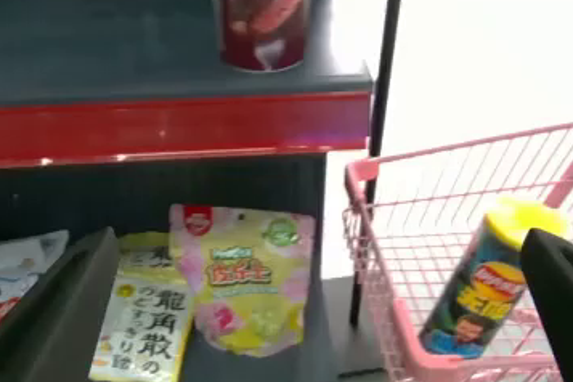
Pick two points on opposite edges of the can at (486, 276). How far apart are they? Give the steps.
Actual size ≈ 5.8 cm
Opposite edges: (461, 261), (520, 297)
Size in the image = √((520 − 461)² + (297 − 261)²) = 69 px
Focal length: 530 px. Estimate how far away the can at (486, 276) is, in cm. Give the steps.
Depth = focal length × actual size / size in the image = 530 × 5.8 / 69 = 44.6 cm
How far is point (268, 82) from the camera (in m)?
0.363
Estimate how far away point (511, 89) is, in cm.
246.8
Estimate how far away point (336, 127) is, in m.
0.371
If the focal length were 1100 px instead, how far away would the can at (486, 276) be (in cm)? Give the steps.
Depth = focal length × actual size / size in the image = 1100 × 5.8 / 69 = 92.5 cm
